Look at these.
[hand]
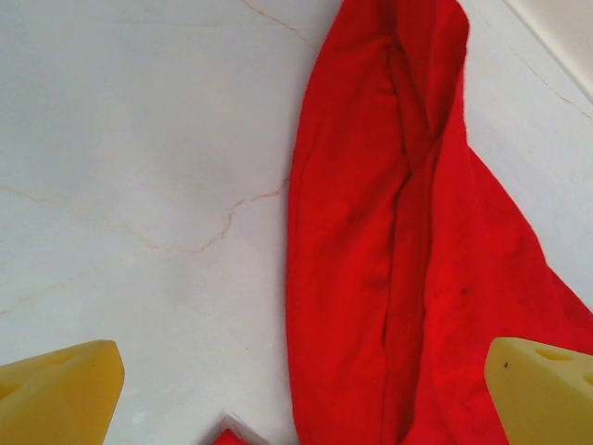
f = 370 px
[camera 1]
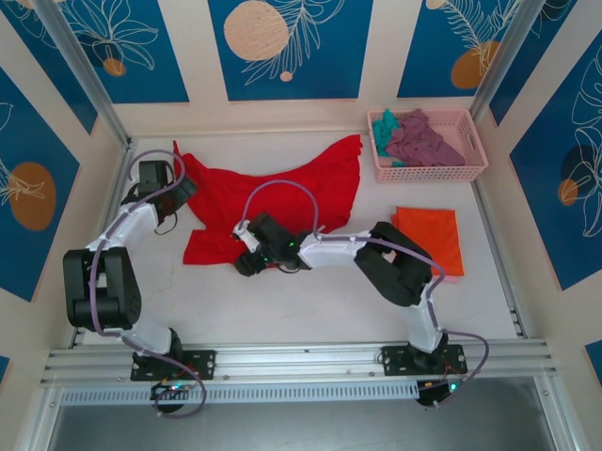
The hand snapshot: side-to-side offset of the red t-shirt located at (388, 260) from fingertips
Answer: right by 2.1 inches
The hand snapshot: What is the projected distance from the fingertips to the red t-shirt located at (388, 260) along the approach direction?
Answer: approx. 4.9 inches
